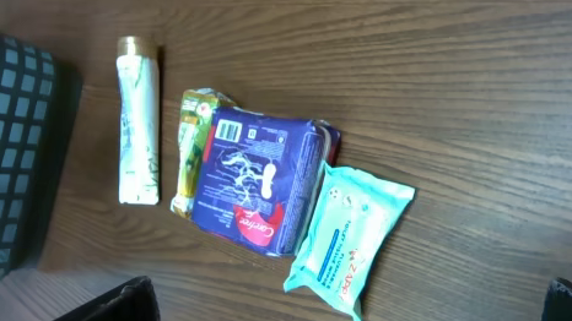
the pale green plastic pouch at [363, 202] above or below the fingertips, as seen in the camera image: above
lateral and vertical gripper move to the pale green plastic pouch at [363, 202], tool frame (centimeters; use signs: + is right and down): [1.3, 10.9]
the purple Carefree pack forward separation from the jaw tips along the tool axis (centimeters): 25.3
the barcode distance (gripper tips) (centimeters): 31.6
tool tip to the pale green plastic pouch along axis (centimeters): 22.2
